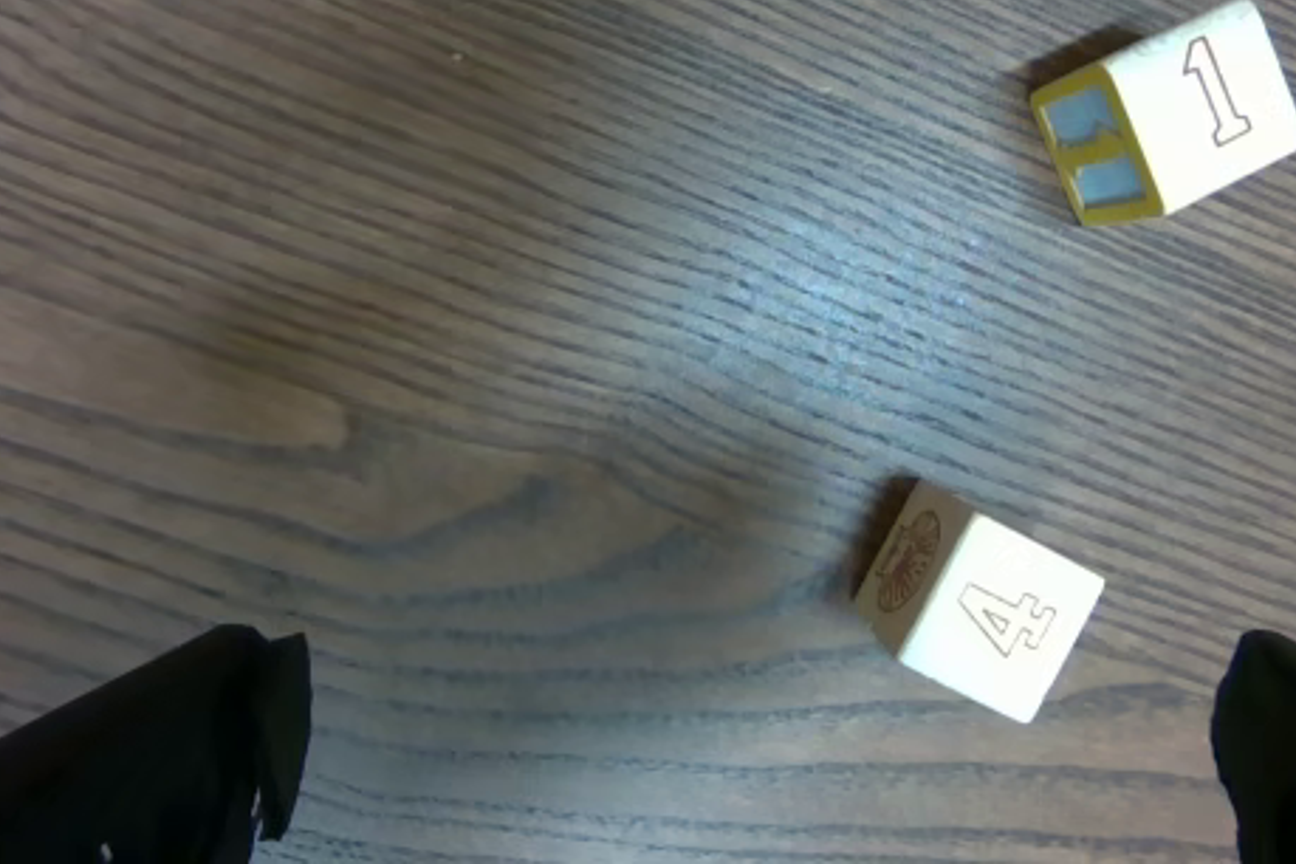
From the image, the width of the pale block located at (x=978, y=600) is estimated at 3.9 cm.
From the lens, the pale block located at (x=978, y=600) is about 16.2 cm away.
